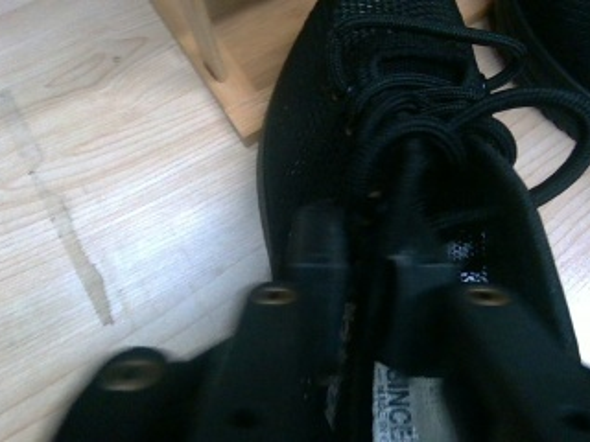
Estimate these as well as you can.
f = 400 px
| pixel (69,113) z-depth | 22.6cm. |
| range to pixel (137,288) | 19.1cm. |
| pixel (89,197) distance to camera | 20.8cm. |
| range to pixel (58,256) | 19.8cm. |
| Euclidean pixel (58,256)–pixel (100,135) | 6.7cm. |
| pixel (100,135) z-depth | 22.0cm. |
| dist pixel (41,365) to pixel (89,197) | 8.0cm. |
